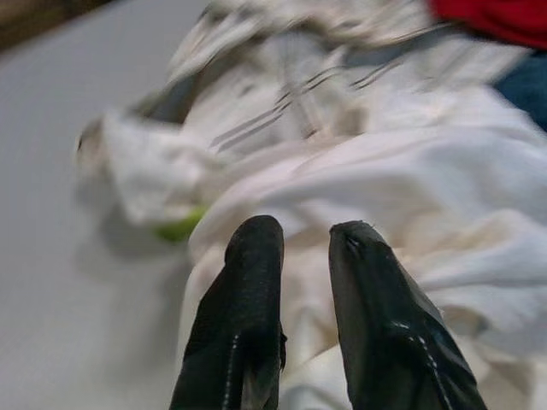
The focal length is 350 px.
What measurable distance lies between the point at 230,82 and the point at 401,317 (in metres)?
0.222

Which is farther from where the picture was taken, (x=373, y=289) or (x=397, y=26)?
(x=397, y=26)

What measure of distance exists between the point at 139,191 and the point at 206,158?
1.82 inches

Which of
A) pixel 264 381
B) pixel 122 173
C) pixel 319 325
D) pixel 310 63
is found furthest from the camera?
pixel 310 63

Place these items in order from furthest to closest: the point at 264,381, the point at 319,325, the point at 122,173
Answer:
the point at 122,173
the point at 319,325
the point at 264,381

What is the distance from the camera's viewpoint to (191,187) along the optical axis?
0.678 ft

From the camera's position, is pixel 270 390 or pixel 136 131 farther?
pixel 136 131

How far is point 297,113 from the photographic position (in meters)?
0.240

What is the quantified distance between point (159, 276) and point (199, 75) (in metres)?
0.140

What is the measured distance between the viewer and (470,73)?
246mm

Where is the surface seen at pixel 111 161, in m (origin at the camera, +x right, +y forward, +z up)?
(-0.093, 0.193, 0.025)

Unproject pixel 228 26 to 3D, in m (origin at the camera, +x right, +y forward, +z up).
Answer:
(-0.036, 0.254, 0.132)

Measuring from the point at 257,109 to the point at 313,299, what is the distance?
159 millimetres

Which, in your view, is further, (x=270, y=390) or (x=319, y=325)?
(x=319, y=325)

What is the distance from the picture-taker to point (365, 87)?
0.812 ft

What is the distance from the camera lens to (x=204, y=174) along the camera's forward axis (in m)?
0.212

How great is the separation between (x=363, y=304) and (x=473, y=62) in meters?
0.255

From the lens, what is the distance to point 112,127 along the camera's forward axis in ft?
0.647

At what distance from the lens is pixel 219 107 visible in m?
0.240

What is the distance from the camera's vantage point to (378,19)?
27.8cm

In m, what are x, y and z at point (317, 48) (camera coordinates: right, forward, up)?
(0.030, 0.250, 0.115)

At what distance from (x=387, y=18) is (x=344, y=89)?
0.084 m

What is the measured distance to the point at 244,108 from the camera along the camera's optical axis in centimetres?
23.8
